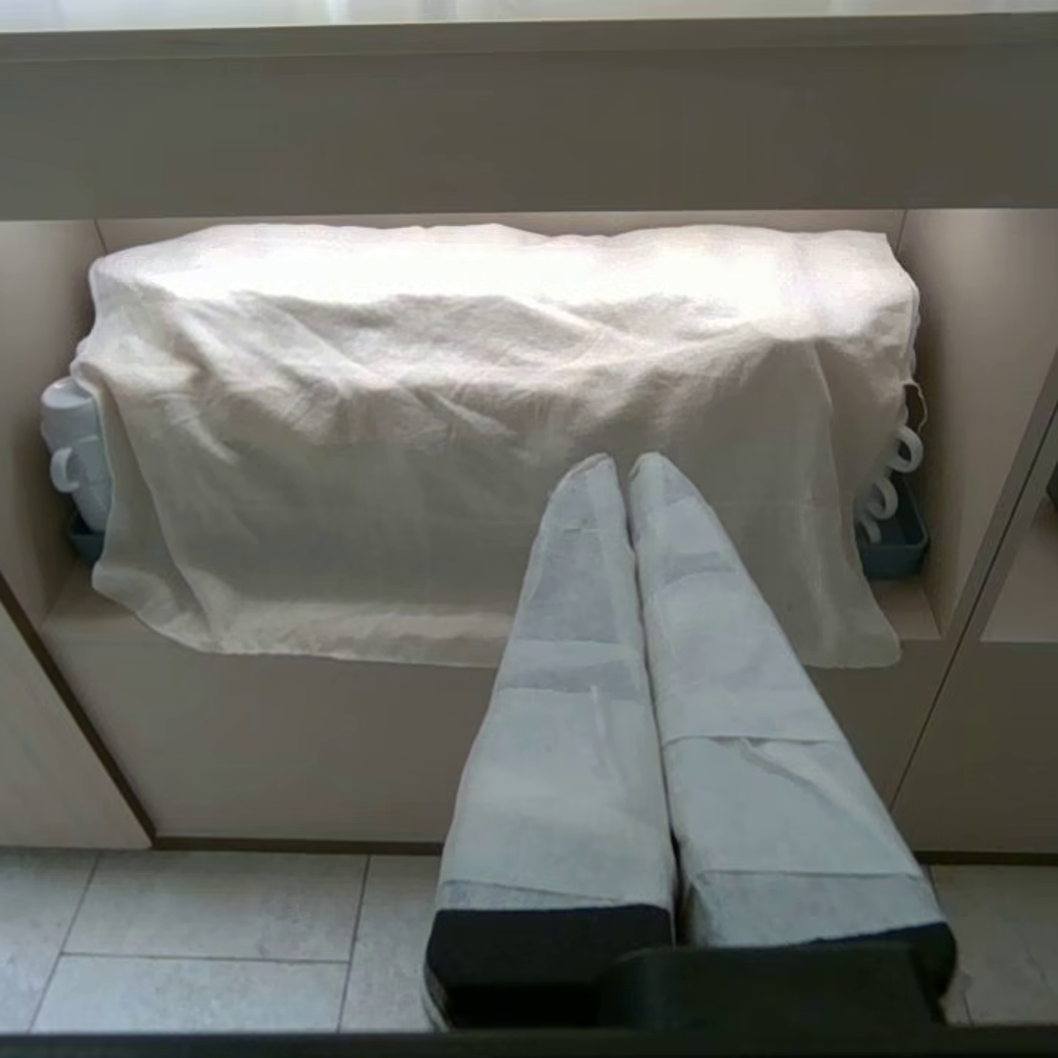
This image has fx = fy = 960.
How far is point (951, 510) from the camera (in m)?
0.806
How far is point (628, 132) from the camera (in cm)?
53.2
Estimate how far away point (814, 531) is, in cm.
80.4
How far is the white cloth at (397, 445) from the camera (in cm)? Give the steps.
Real span ≈ 68.0 cm
Opposite edges: (104, 444), (896, 447)
Span in the image = √((896 − 104)² + (447 − 444)²) = 792 px
Depth = focal length × real span / span in the image = 960 × 68.0 / 792 = 82.4 cm
